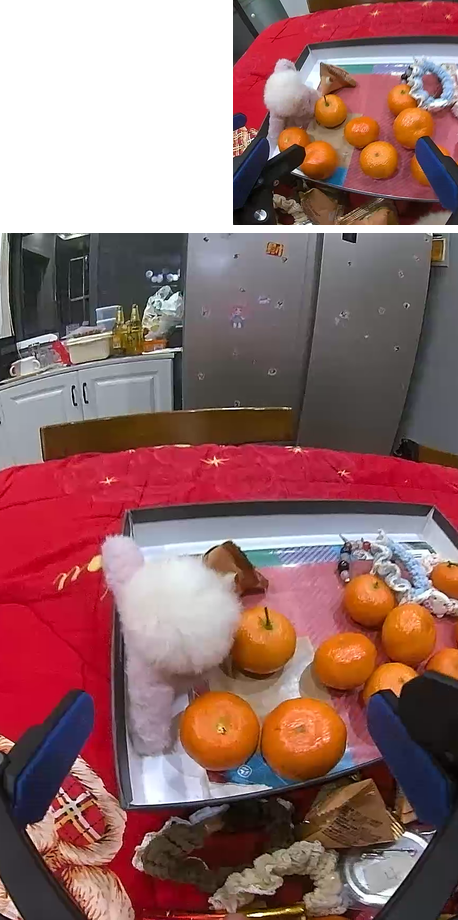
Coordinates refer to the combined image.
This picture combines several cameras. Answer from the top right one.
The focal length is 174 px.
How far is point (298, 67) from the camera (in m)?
0.282
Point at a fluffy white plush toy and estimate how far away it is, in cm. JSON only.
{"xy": [288, 96], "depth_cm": 18.7}
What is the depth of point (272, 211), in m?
0.065
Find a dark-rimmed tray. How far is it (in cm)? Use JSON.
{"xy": [399, 41], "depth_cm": 24.3}
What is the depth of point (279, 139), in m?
0.193
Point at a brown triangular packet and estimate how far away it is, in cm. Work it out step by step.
Pixel: (335, 79)
Edges: (320, 78), (356, 81)
Size in the image = √((356 - 320)² + (81 - 78)²) = 36 px
Actual size ≈ 5.0 cm
Distance = focal length · actual size / size in the image = 174 · 5.0 / 36 = 24.2 cm
